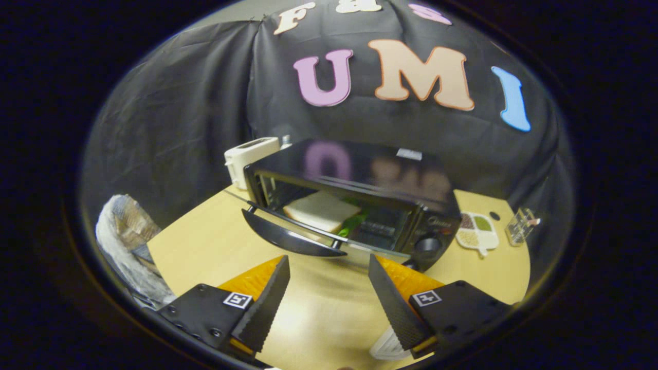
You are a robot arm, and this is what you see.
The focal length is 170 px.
[INFO] more remote of the spot at (381,184) and the spot at (214,156): the spot at (214,156)
[INFO] camera depth of the spot at (464,150): 0.454m
[INFO] the spot at (385,204) vs the spot at (199,208) closest: the spot at (385,204)
[INFO] camera depth of the spot at (247,227): 0.383m
